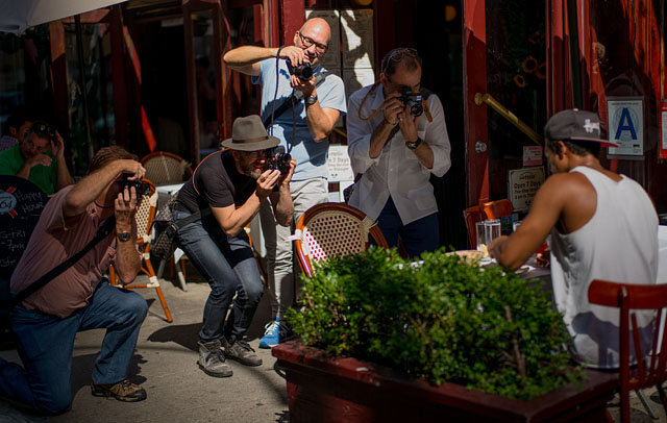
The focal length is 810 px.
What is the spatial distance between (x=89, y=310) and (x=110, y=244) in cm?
40

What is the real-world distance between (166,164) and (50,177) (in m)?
1.89

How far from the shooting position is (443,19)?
26.9ft

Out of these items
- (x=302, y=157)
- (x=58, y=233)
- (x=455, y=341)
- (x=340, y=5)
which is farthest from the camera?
(x=340, y=5)

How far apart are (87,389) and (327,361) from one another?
2320mm

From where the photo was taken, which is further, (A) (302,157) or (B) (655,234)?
(A) (302,157)

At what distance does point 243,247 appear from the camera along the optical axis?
5.24 metres

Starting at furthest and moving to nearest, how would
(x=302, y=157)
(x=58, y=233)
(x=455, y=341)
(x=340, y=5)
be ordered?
(x=340, y=5)
(x=302, y=157)
(x=58, y=233)
(x=455, y=341)

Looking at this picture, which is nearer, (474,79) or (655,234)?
(655,234)

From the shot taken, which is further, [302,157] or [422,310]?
[302,157]

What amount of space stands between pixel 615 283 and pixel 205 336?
291 centimetres

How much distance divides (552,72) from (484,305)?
304 centimetres

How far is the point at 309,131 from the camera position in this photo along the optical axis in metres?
5.42

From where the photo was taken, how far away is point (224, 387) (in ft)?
15.9

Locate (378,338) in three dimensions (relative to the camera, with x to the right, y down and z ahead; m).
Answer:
(0.18, 0.49, 3.13)

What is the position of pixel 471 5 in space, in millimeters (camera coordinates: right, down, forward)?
(963, -1435, 5656)

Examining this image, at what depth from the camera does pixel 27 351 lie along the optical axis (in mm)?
4488

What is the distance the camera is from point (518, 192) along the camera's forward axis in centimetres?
562

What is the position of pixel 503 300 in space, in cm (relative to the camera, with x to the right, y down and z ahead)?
(61, 32, 288)

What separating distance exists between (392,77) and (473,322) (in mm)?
2084

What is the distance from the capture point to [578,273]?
310cm

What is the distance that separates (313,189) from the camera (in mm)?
5473

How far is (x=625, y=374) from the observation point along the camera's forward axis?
2.93 meters
